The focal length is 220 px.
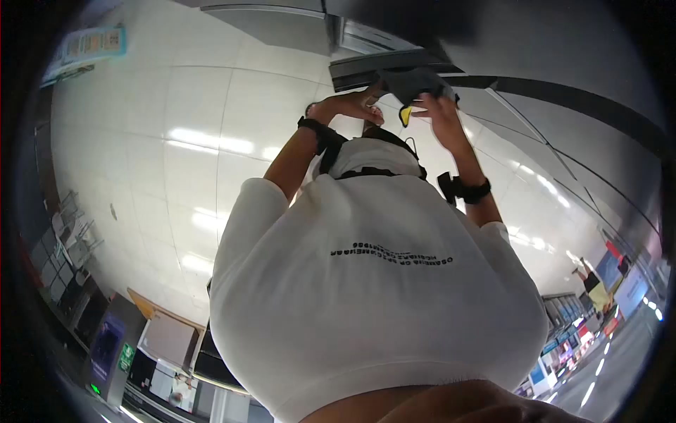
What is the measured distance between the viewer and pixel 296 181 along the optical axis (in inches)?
16.19

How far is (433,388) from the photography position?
11.5cm

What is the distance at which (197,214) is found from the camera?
62.87 inches

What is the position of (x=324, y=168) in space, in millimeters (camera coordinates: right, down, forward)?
(-47, -91, 443)

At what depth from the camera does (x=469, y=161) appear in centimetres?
32.1

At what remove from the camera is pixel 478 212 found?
35.4 cm

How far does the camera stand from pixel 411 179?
37.2 cm

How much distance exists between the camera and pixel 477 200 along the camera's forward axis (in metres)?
0.35

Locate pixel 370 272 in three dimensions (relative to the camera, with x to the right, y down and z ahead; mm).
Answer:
(23, 59, 205)

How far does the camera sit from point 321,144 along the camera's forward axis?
0.49 meters

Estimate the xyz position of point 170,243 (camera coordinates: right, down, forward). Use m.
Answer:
(-2.041, 0.362, 1.856)

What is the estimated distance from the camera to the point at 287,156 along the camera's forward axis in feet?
1.31

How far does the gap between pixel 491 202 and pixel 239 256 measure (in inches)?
16.92

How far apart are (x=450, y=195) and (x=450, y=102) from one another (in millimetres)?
181
